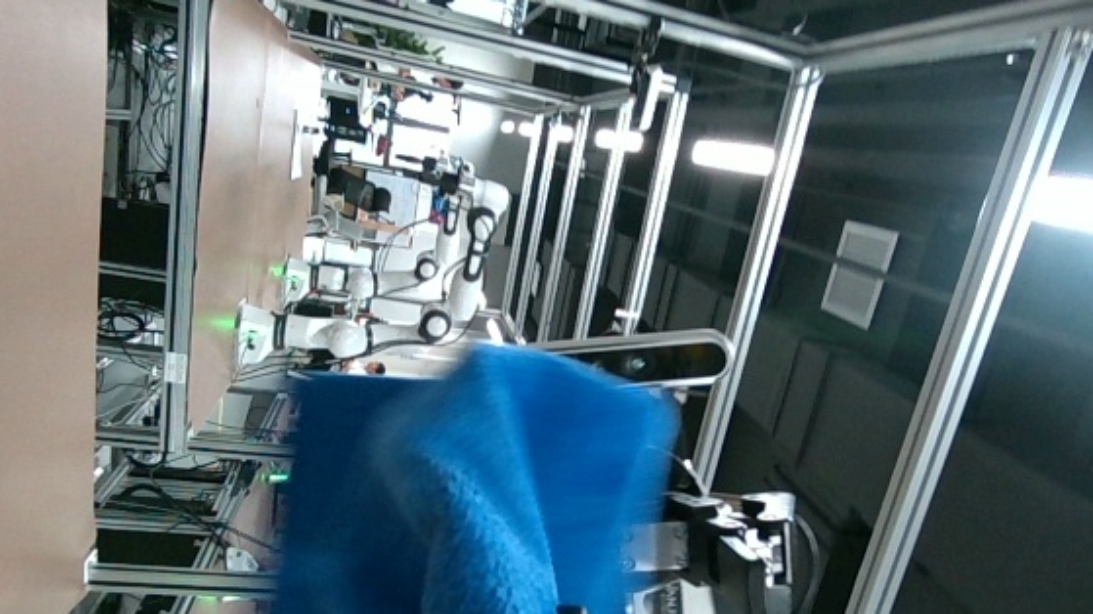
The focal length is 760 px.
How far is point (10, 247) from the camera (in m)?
0.948
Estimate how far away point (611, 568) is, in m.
0.168
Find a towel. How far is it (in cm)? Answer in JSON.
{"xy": [464, 505], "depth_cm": 13.9}
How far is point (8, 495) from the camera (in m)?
1.024
